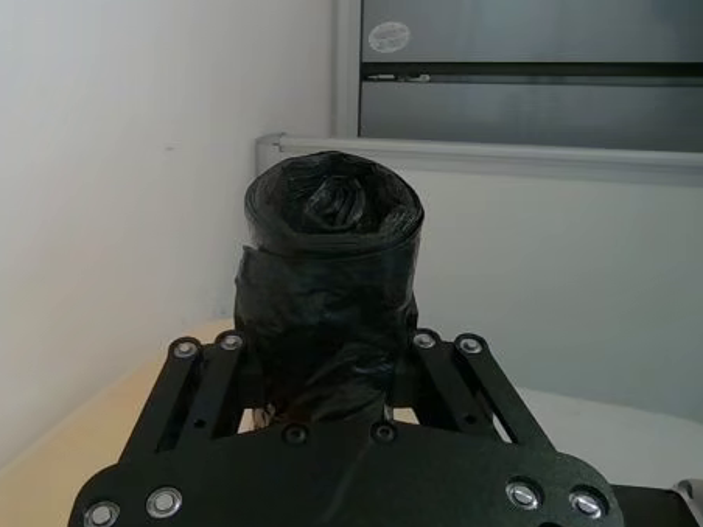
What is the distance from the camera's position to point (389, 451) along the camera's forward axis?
4.34 inches

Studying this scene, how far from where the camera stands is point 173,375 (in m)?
0.14

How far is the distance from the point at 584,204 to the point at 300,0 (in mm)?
472

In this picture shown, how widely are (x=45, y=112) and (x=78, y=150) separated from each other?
4.4cm

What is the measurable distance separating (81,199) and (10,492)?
22.7 cm

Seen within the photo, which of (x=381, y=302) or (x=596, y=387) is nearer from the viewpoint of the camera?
(x=381, y=302)

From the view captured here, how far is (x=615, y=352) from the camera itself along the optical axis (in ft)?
2.39

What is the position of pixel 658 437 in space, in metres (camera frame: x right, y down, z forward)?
(0.265, 0.151, 0.553)

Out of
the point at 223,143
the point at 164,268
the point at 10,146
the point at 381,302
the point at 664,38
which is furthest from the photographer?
the point at 664,38

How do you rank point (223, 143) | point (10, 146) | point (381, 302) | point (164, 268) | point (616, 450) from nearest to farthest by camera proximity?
point (381, 302)
point (10, 146)
point (616, 450)
point (164, 268)
point (223, 143)

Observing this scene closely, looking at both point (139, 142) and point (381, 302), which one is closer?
point (381, 302)

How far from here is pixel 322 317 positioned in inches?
5.66

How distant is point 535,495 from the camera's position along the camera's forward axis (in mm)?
106

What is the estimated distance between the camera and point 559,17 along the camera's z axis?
0.98m

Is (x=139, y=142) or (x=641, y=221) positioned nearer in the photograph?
(x=139, y=142)

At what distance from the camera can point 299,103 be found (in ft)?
2.90

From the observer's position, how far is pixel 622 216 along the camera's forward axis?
2.238 feet

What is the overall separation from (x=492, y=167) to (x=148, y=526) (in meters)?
0.65

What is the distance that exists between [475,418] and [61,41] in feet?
1.43

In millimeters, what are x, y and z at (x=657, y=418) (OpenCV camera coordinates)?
(279, 142, 585)

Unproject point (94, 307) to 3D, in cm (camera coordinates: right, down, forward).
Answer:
(-21.9, 3.7, 50.7)

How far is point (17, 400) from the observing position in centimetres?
43.6

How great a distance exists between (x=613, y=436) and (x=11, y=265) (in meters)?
0.51
